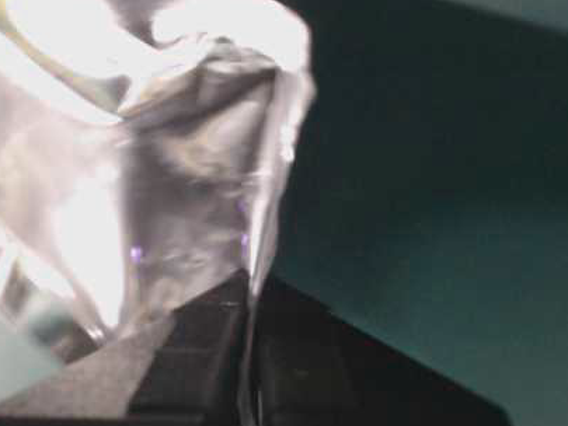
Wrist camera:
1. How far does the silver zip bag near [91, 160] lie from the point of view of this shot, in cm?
18.9 centimetres
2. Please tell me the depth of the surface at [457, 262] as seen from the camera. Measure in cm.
14.5 centimetres
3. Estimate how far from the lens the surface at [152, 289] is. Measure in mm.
187 millimetres
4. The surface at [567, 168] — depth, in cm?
12.6 centimetres
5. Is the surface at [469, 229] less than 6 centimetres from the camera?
No
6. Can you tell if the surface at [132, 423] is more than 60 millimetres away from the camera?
Yes
